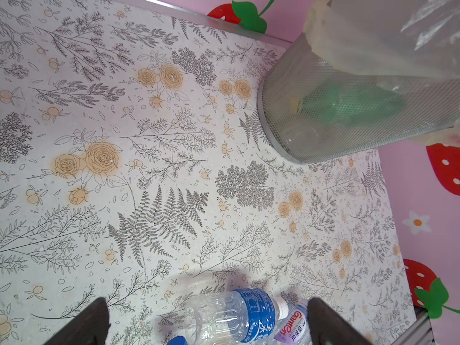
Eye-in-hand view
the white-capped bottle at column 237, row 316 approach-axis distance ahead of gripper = 10.7 cm.
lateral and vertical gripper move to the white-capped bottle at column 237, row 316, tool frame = Right: 3.4 cm, then down: 17.2 cm.
